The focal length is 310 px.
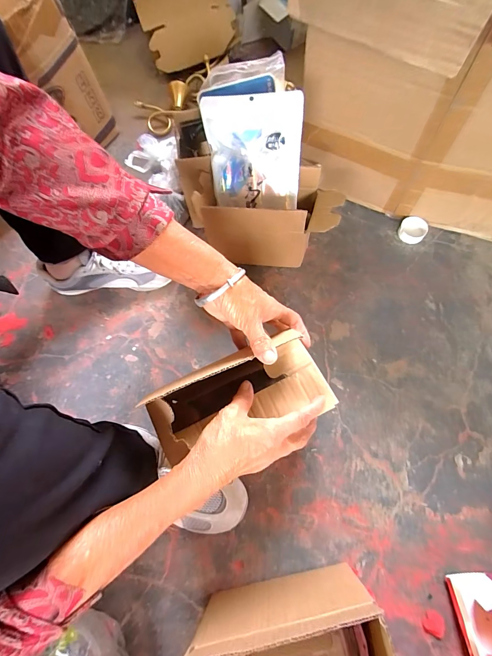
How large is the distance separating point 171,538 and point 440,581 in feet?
1.269

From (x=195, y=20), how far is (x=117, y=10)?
0.263 meters

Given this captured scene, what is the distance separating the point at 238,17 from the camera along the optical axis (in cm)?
84.4

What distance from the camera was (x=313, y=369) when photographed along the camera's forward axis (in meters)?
0.367

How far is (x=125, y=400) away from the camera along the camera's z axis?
0.547 m

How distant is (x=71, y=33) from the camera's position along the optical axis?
0.586 metres

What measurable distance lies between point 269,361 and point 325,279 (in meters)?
0.356

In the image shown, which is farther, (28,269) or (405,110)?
(28,269)

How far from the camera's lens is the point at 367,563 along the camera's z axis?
444 millimetres

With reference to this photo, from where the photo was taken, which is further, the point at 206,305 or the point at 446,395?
the point at 446,395

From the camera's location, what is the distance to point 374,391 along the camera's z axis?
1.739 ft

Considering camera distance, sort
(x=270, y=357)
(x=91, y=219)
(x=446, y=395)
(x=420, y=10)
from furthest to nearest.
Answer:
(x=446, y=395) > (x=420, y=10) > (x=270, y=357) > (x=91, y=219)

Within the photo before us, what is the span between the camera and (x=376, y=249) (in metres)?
0.632

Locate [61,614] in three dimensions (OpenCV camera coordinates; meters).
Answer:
(-0.132, 0.206, 0.225)

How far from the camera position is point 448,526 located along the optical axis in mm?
452

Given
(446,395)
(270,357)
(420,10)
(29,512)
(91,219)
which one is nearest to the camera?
(29,512)

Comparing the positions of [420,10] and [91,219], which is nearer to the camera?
[91,219]

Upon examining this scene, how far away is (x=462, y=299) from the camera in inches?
23.04

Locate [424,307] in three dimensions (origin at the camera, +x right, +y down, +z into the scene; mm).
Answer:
(337, -39, 584)

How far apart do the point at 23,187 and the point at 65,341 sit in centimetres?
42.3

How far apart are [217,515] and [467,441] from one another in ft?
1.331

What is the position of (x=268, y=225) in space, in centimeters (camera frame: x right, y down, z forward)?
(3.6, -16.7, 50.2)

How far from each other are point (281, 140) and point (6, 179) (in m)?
0.367
